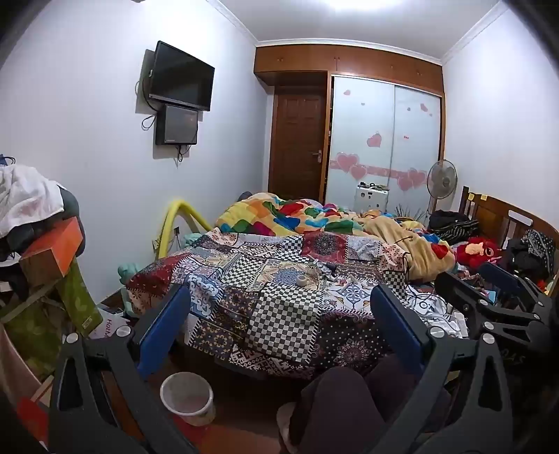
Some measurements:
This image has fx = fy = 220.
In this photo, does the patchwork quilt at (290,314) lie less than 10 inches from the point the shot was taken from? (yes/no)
No

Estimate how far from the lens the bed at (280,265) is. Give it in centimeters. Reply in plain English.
The distance between the lens and the bed at (280,265) is 85.0 centimeters.

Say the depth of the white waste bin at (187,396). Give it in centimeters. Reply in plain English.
The white waste bin at (187,396) is at a depth of 58.6 centimeters.

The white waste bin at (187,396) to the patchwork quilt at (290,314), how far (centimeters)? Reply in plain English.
As the crow flies, the white waste bin at (187,396) to the patchwork quilt at (290,314) is 57.1 centimeters.

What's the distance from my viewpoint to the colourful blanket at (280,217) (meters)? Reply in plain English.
Looking through the camera, the colourful blanket at (280,217) is about 1.303 meters away.

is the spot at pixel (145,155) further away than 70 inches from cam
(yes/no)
No

